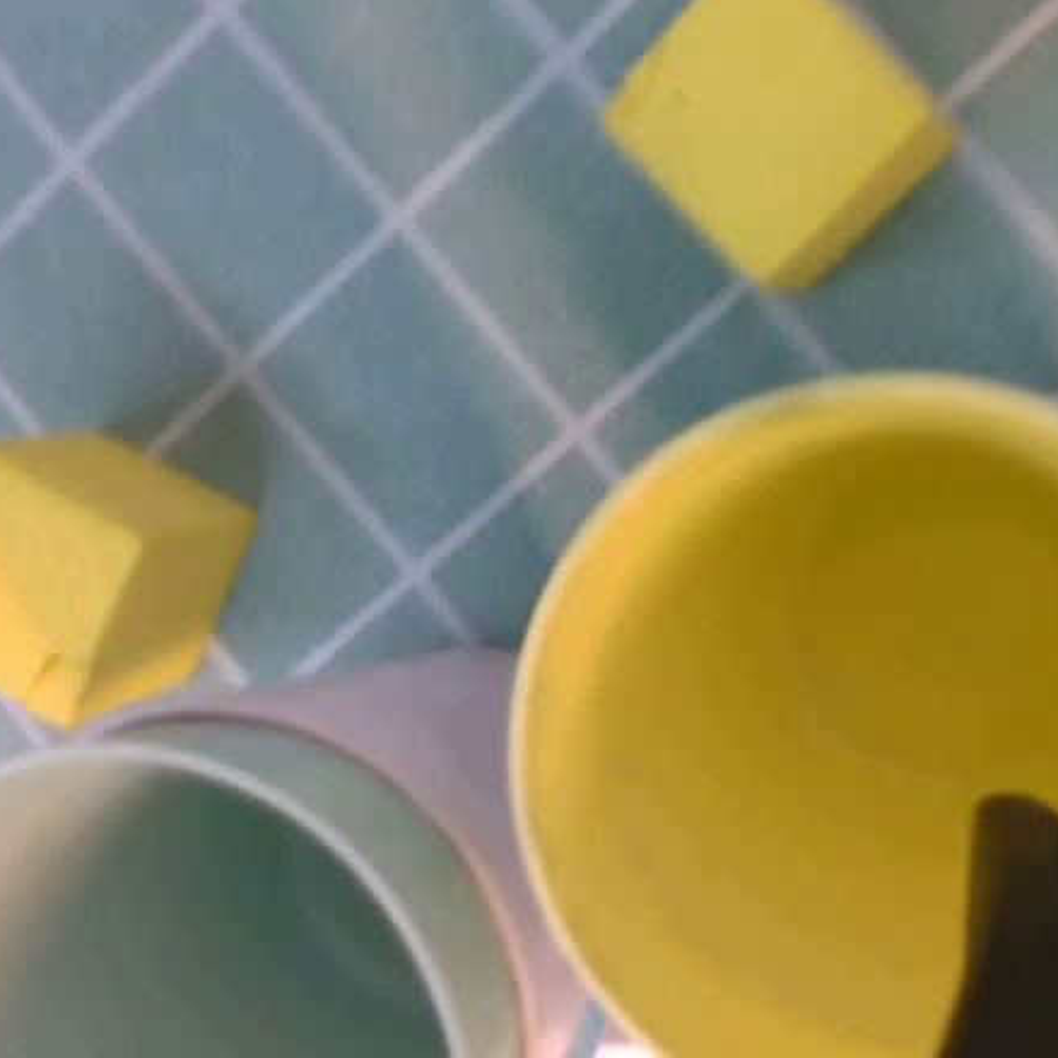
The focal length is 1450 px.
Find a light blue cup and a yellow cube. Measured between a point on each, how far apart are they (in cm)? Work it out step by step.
Light blue cup: pixel (215, 890), depth: about 22.0 cm
Yellow cube: pixel (772, 119), depth: about 20.1 cm
Gap across the image: about 13.9 cm
Depth gap = 22.0 - 20.1 = 1.9 cm
Total distance = sqrt(gap across the image^2 + depth gap^2) = sqrt(13.9^2 + 1.9^2) = 14.0 cm
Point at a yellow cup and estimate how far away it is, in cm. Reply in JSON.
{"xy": [880, 601], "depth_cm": 23.3}
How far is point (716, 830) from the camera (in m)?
0.19
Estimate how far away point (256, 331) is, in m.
0.26
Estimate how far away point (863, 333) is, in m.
0.24
